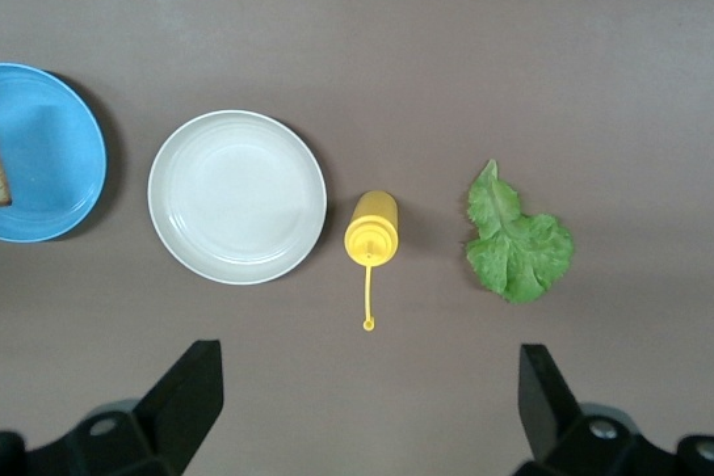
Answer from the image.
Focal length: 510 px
<question>To correct an aim that landed on the yellow squeeze bottle @ (372, 240) when the leaf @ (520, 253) was the target, which way in the image should it move, left or right?</question>
<answer>right</answer>
<question>If I drag the yellow squeeze bottle @ (372, 240) straight away from the leaf, which way does it move in the image, left or right?</question>
<answer>left</answer>
